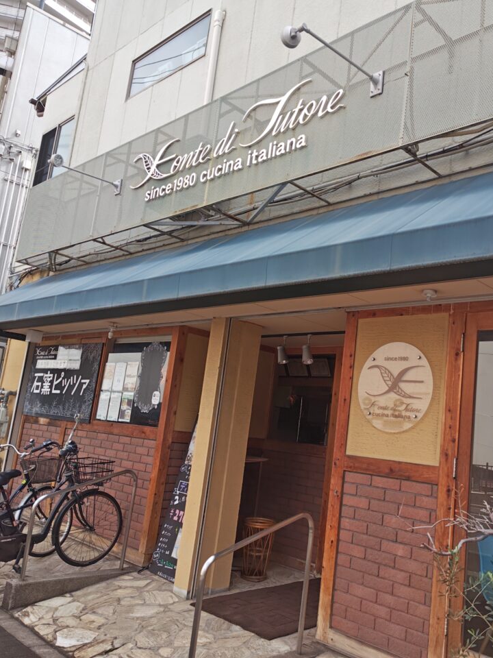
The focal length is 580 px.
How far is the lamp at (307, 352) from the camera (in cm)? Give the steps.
Edges: (307, 335), (307, 365)
Real span: about 28.8 cm
Span in the image = 365 - 335 = 30 px
Depth = focal length * real span / span in the image = 580 * 28.8 / 30 = 556.8 cm
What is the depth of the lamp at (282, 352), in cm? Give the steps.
Edges: (283, 336), (285, 364)
Real span: about 28.0 cm
Span in the image = sqrt((285 - 283)^2 + (364 - 336)^2) = 28 px
Depth = focal length * real span / span in the image = 580 * 28.0 / 28 = 580.0 cm
